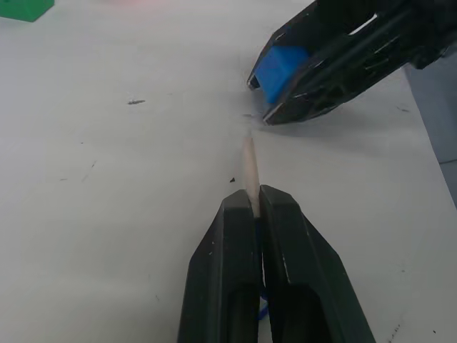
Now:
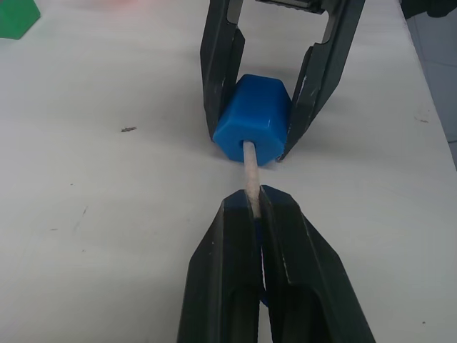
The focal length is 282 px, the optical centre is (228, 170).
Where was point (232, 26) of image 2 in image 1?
moved
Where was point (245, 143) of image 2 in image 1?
moved
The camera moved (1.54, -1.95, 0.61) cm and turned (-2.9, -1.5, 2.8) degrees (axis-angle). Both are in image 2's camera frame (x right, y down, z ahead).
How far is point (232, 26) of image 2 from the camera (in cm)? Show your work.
In image 1: it moved, so can't triangulate
Depth by eye ≈ 11.6 cm
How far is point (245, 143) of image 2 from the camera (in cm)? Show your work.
In image 1: it moved, so can't triangulate
Depth by eye ≈ 12.1 cm
